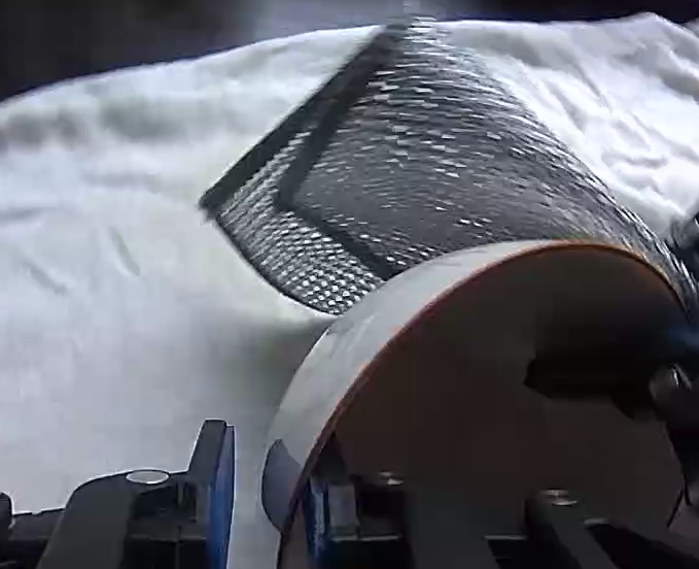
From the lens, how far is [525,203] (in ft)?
0.564

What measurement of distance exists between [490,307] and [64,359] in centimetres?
14.0

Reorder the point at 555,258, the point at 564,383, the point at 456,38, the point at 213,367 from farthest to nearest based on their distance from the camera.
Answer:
the point at 456,38 → the point at 213,367 → the point at 564,383 → the point at 555,258

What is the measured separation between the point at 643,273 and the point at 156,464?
0.143m

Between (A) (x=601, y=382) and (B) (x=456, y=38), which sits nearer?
(A) (x=601, y=382)

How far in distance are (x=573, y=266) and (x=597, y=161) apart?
0.162 m

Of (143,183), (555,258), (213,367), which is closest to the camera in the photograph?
(555,258)

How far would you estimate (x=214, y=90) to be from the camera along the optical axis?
0.301 m

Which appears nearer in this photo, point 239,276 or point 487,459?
point 487,459

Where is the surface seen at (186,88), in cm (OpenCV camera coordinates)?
(-6.5, -7.9, 29.9)

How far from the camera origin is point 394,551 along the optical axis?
101 millimetres

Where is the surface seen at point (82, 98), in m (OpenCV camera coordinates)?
(-0.106, -0.074, 0.289)

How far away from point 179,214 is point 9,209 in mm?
64

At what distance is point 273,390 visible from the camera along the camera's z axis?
23.3cm

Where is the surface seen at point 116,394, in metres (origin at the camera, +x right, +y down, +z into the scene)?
(-0.071, 0.034, 0.227)

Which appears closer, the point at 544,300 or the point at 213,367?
the point at 544,300

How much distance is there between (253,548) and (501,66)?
22.9 cm

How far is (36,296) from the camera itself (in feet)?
0.800

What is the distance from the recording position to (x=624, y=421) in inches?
6.77

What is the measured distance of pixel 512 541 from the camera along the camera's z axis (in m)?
0.094

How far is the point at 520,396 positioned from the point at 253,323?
0.100 metres

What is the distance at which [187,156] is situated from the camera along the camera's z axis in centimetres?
28.4

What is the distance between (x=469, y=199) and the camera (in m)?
0.177
